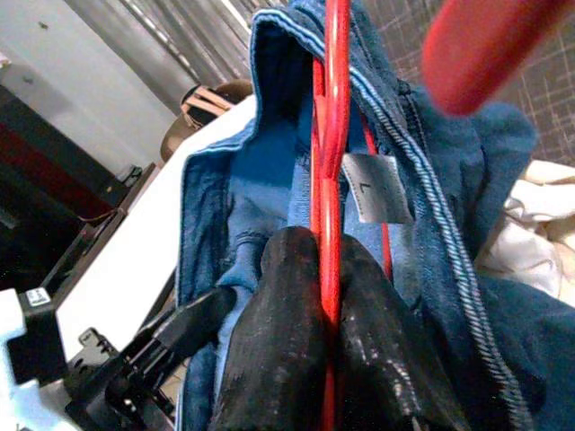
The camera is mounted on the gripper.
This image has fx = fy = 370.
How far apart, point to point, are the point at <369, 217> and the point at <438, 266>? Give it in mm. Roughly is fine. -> 35
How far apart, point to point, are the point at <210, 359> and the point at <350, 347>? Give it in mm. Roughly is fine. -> 180
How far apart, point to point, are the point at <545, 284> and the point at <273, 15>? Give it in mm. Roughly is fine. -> 257
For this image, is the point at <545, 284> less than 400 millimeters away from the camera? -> Yes.
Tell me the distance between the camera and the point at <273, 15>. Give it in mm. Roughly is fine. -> 115
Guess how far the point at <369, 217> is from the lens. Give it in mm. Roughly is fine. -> 94
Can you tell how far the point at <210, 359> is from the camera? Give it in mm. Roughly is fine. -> 219
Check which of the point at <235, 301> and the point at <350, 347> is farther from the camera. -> point at <235, 301>
